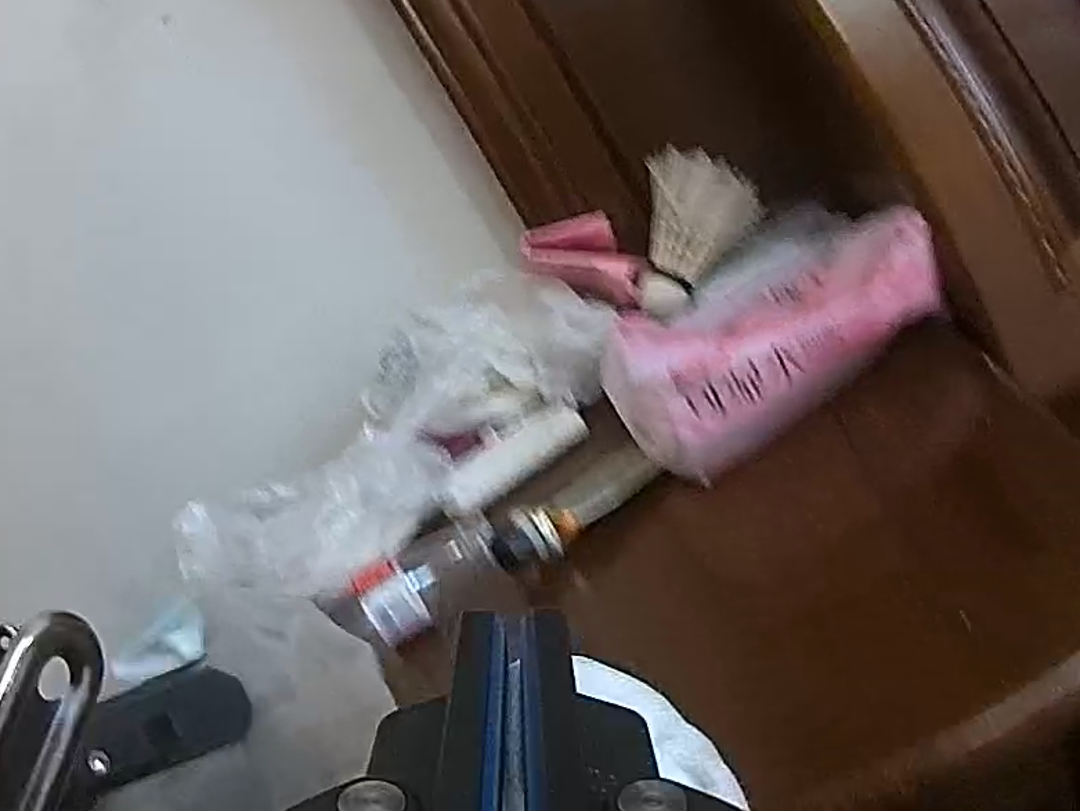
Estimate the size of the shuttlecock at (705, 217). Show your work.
True size ≈ 6.2 cm
Opposite edges: (705, 154), (705, 274)
Apparent size = 274 - 154 = 120 px
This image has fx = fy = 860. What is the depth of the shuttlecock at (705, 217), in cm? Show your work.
Depth = focal length × true size / apparent size = 860 × 6.2 / 120 = 44.4 cm
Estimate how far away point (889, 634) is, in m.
0.202
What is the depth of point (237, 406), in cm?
60.8
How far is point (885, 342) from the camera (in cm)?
30.5
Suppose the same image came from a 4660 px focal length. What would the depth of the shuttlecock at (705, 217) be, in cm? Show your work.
Depth = focal length × true size / apparent size = 4660 × 6.2 / 120 = 240.8 cm
